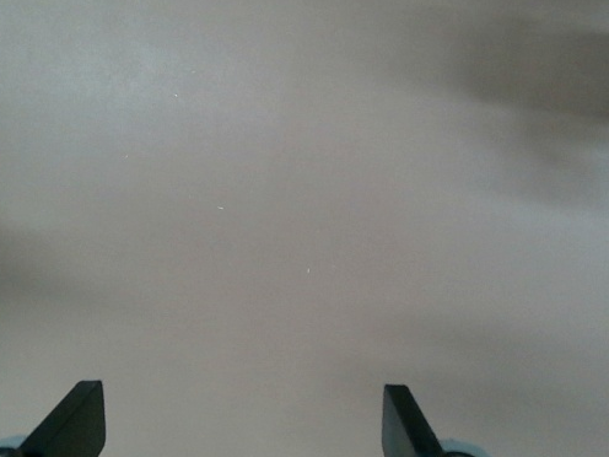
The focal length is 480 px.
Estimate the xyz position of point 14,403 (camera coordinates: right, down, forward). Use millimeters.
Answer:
(-386, 233, 609)

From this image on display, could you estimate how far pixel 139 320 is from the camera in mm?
591

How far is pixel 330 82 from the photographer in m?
0.551

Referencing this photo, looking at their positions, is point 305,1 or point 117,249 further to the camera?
point 117,249

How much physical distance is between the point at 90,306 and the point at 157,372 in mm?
121

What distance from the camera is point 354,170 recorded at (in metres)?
0.563

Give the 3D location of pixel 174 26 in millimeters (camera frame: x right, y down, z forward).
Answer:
(-153, -238, 547)

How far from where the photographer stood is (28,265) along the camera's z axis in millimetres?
586

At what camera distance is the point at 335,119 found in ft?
1.824

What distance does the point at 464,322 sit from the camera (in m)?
0.582

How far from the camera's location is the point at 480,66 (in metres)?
0.546

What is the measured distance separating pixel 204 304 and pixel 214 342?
5.0 cm

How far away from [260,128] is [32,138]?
0.285 m

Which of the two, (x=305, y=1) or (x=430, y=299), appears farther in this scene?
(x=430, y=299)

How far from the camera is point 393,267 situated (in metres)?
0.576

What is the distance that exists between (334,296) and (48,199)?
0.375 m

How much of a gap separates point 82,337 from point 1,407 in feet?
0.510

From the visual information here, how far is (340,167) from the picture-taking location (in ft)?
1.846

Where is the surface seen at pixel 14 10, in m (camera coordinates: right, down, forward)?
(-0.352, -0.264, 0.549)

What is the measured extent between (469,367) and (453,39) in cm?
38.7

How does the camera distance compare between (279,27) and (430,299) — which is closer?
(279,27)
